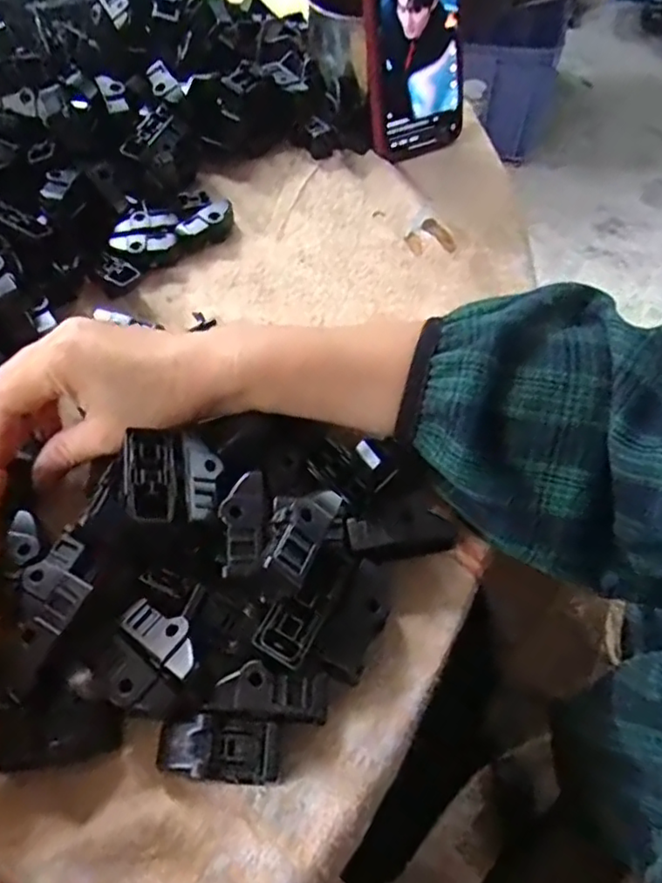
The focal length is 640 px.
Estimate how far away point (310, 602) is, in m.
0.26
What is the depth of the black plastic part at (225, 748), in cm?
24.9
